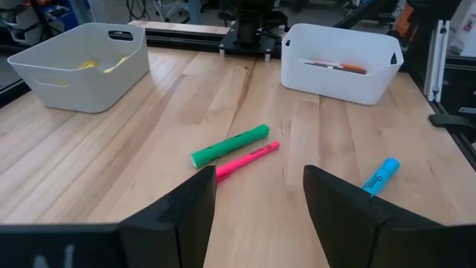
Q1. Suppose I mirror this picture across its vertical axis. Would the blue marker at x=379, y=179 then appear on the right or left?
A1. Left.

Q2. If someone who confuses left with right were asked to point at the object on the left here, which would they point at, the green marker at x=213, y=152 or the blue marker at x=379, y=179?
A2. The blue marker.

